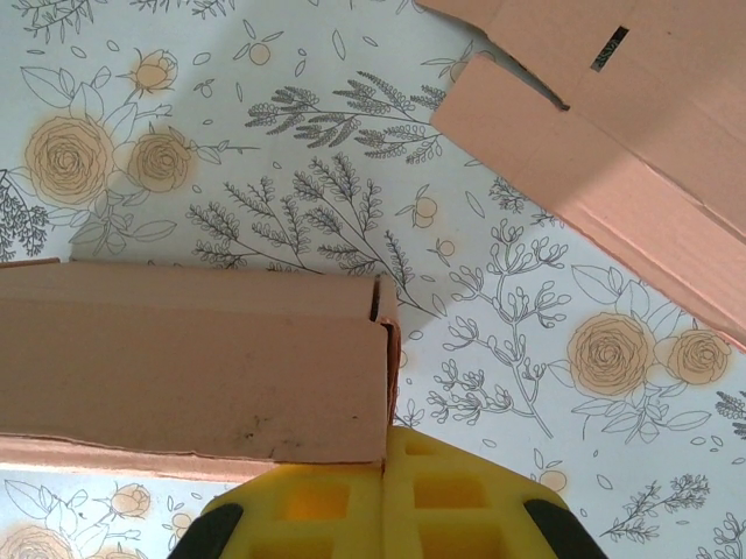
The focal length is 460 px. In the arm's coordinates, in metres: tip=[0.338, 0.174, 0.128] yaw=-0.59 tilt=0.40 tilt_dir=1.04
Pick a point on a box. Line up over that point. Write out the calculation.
Box: pixel (190, 373)
Going straight down, the gripper lands at: (384, 346)
Gap right in the picture ≈ -0.037 m
Gap up in the picture ≈ 0.018 m (measured parallel to the ground, though from here the point appears below the landing spot)
Picture right, in the arm's axes = (cos(yaw), sin(yaw)) = (cos(-0.59), sin(-0.59)) = (0.831, -0.556)
Picture up, in the arm's axes = (-sin(yaw), cos(yaw)) = (0.556, 0.831)
Move = gap right × picture right + gap up × picture up = -0.037 × (0.831, -0.556) + 0.018 × (0.556, 0.831) = (-0.021, 0.036) m
New position = tip + move = (0.338, 0.174) + (-0.021, 0.036) = (0.317, 0.210) m
Distance to move = √((-0.021)² + 0.036²) = 0.042 m
Lined up to begin with (within 0.02 m)? 0.042 ≥ 0.02, so no
